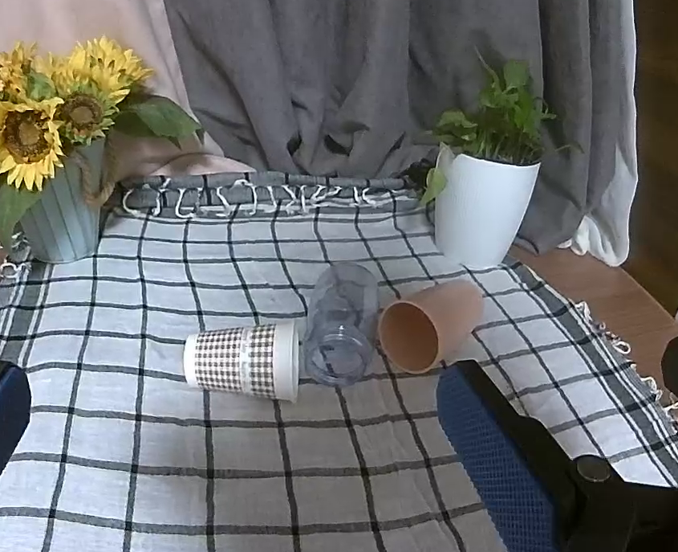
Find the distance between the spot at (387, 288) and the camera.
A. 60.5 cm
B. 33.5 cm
A
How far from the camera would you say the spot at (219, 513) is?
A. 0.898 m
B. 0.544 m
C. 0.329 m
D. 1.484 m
C
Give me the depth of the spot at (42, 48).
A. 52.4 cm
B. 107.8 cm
A
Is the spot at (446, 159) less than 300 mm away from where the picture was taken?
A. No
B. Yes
A
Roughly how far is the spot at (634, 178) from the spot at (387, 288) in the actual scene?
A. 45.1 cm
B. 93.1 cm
A
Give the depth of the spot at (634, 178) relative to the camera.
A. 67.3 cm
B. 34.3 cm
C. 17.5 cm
A
